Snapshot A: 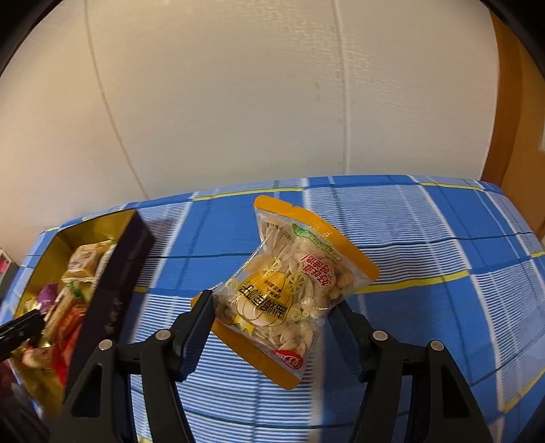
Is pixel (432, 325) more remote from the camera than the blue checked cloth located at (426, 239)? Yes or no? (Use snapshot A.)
no
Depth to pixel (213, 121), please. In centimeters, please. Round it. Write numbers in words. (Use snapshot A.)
twenty-seven centimetres
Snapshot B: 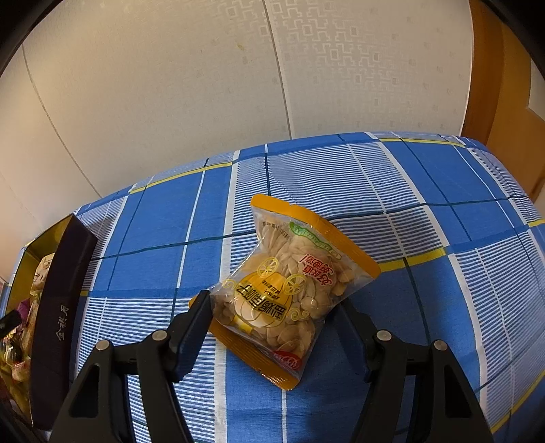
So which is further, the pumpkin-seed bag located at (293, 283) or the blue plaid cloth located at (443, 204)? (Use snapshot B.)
the blue plaid cloth
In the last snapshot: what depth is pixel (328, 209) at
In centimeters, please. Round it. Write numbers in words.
sixteen centimetres
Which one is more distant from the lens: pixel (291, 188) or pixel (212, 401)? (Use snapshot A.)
pixel (291, 188)
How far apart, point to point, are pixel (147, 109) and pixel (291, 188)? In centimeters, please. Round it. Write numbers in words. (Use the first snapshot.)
twenty-seven centimetres
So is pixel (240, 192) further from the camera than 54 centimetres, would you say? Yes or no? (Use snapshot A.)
no
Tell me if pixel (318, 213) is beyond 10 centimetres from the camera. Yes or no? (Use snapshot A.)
yes
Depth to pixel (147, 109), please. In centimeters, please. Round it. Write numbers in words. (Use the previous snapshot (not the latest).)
twenty-five centimetres
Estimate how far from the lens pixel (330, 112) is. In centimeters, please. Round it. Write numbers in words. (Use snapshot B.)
twenty-five centimetres
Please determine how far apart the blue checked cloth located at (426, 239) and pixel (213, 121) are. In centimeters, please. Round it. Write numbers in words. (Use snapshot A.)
thirty-three centimetres
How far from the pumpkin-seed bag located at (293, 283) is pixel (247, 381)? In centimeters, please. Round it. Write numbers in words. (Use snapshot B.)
seven centimetres
